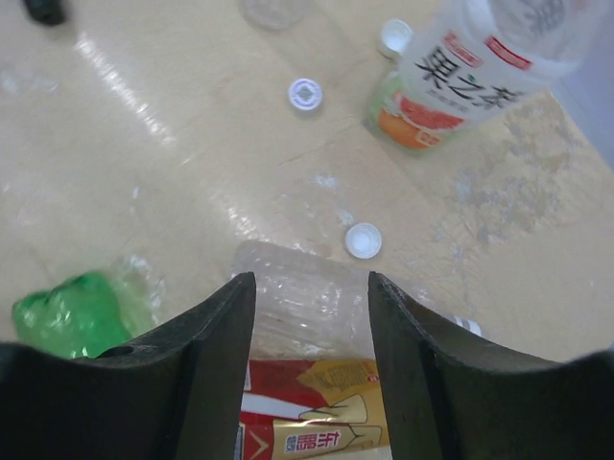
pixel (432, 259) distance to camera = 14.0 inches
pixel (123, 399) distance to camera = 2.0 inches
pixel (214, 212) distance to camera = 12.6 inches
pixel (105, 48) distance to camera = 12.2 inches
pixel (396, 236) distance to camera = 13.8 inches
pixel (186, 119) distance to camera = 12.5 inches
